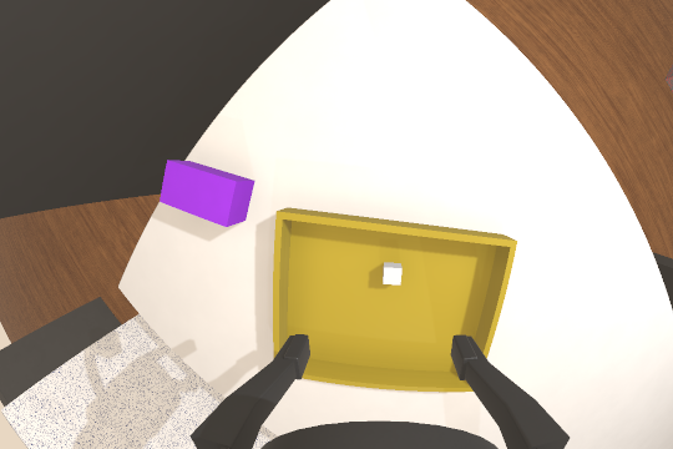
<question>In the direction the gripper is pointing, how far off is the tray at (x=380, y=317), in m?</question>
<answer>0.184 m</answer>
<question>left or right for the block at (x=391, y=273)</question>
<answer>Right</answer>
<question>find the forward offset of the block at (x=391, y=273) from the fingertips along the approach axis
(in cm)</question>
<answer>16.6 cm</answer>
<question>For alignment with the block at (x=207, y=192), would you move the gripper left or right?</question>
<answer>Left</answer>
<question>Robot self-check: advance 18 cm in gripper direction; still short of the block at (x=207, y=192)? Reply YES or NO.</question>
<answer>NO</answer>
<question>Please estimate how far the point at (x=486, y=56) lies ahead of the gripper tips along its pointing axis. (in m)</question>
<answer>0.195 m</answer>
